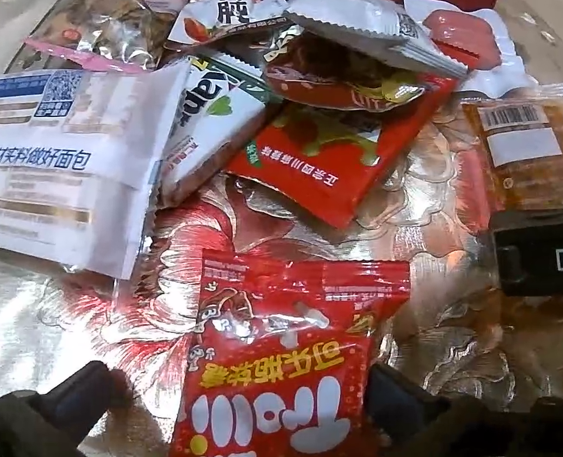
<question>How far is the surface at (x=433, y=387) from where the picture was taken, in centimeters?</question>
<answer>15.0 centimeters</answer>
<question>What's nearer the camera in this picture, the surface at (x=20, y=135) or the surface at (x=12, y=22)?</question>
<answer>the surface at (x=20, y=135)</answer>
<question>Next, the distance between the surface at (x=409, y=68) and the surface at (x=87, y=389). In centimeters, please.</question>
<answer>16.5 centimeters</answer>
<question>Estimate depth: the surface at (x=87, y=389). In centimeters, please.</question>
<answer>11.6 centimeters</answer>
